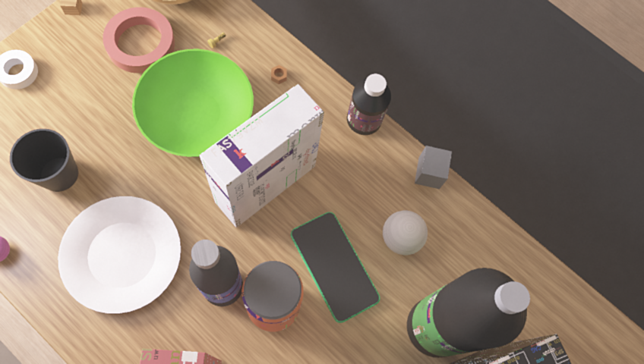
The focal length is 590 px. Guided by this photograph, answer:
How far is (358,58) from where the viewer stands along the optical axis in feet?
4.348

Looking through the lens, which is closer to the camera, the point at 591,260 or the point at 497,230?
the point at 497,230

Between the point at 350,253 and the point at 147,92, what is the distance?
40.9 centimetres

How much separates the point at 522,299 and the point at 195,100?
609 millimetres

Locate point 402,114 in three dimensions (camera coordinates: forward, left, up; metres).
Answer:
(1.368, -0.184, 0.155)

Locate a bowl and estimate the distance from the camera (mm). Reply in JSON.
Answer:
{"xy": [191, 101], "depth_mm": 969}

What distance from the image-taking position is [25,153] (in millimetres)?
867

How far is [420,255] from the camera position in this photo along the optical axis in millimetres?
916

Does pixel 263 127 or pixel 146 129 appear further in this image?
pixel 146 129

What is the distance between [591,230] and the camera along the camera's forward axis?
1.159m

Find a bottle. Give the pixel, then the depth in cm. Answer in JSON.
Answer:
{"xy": [469, 315], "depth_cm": 63.5}

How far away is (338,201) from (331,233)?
5.6 centimetres

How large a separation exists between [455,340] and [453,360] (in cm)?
19.7

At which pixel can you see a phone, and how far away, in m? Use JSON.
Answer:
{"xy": [335, 267], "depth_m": 0.892}

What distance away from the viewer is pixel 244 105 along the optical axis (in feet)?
3.117

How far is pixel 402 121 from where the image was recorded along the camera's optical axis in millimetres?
1391

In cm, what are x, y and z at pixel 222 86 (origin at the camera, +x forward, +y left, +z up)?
(97.5, 16.2, 15.6)

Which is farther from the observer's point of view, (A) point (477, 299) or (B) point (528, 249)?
(B) point (528, 249)

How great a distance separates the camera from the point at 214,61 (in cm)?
96.4

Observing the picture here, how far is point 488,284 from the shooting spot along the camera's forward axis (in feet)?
2.060
